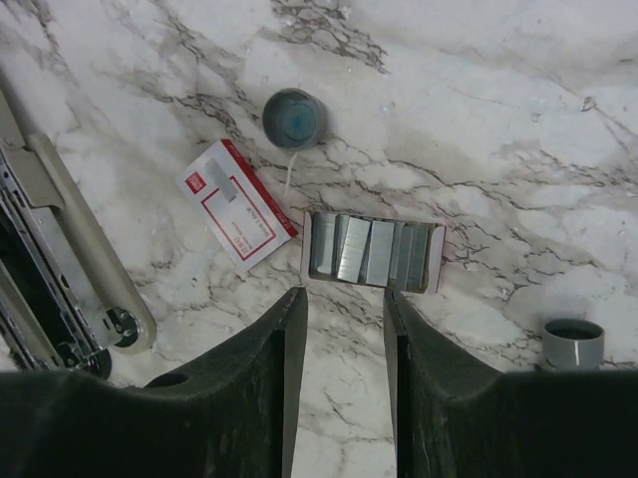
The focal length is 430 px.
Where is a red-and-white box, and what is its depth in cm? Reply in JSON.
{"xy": [220, 184], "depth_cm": 24.6}
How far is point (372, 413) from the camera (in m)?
0.269
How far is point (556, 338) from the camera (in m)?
0.215
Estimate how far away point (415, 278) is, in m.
0.234
